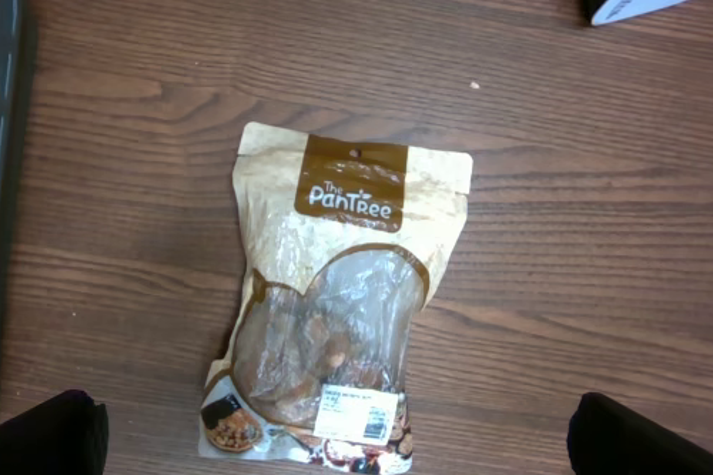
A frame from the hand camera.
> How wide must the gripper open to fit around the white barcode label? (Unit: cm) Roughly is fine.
Approx. 5 centimeters.
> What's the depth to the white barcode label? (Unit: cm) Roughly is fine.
Approx. 30 centimeters.
